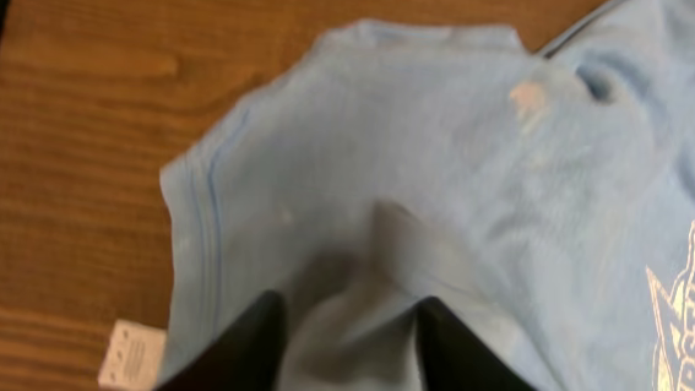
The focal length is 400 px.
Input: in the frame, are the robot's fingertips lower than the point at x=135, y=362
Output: No.
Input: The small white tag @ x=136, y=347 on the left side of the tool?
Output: Yes.
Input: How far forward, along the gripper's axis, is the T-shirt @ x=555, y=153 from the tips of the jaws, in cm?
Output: 8.8 cm.
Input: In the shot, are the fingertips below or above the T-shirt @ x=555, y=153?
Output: Below.
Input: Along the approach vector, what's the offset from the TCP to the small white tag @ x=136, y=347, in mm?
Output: 48 mm.
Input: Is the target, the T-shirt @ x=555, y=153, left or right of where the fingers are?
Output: Right.
